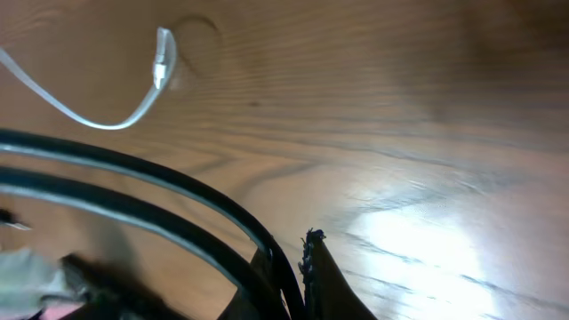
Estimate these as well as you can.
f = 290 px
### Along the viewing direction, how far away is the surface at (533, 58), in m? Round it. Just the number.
0.13

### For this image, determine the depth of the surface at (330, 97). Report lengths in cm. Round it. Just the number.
19

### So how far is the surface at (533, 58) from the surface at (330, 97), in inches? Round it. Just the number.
4

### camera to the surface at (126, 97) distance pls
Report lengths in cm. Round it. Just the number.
33

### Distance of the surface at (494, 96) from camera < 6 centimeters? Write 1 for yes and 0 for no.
0

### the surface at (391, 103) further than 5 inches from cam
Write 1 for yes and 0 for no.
1

